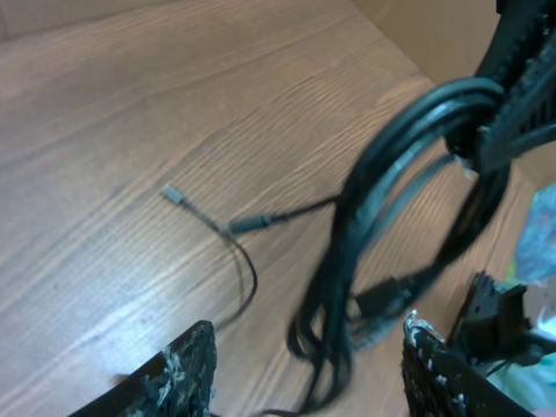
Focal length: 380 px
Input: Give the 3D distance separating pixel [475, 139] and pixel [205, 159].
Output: 47.4 cm
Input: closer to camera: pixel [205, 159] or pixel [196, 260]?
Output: pixel [196, 260]
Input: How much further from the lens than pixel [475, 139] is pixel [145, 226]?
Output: 36.0 cm
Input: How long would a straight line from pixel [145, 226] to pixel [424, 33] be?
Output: 78.9 cm
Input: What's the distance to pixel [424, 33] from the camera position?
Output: 87.6 cm
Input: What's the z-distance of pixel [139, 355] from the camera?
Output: 41.7 cm
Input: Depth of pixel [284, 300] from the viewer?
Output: 50.4 cm
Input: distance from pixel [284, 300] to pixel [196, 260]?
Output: 12.6 cm
